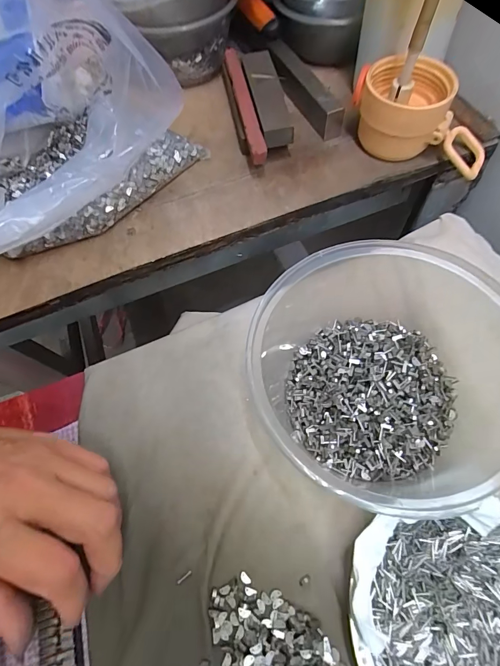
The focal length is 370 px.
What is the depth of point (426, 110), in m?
0.257
